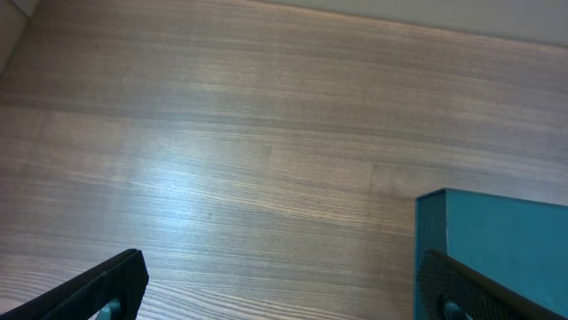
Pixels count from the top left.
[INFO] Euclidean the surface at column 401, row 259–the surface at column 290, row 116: 27.2 cm.
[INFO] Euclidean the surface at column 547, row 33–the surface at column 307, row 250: 57.0 cm.
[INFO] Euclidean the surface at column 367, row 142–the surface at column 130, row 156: 37.5 cm.
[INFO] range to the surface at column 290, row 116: 47.2 cm.
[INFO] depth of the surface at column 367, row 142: 46.2 cm.
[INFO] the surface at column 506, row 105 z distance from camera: 48.8 cm.
